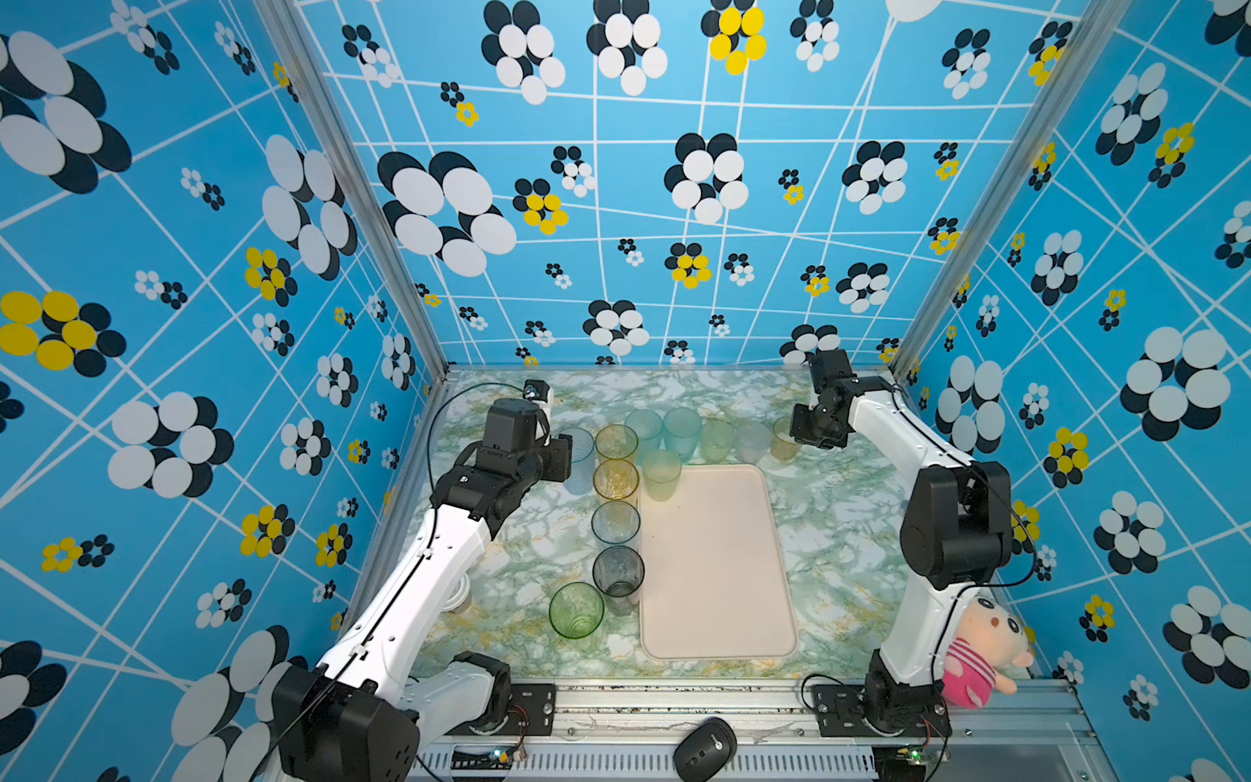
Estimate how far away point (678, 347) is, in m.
1.23
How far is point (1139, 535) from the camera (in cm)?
66.9
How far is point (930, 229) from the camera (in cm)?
97.6
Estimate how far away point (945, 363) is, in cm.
107.2
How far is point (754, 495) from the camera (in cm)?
100.2
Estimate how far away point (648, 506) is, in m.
0.98
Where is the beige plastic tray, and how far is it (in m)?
(718, 585), 0.874 m
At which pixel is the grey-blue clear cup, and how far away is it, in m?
(620, 522), 0.852 m
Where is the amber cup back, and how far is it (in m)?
(624, 442), 0.974 m
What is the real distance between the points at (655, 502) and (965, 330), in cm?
75.7
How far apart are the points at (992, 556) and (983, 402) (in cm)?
57.3
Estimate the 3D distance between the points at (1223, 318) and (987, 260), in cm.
43.1
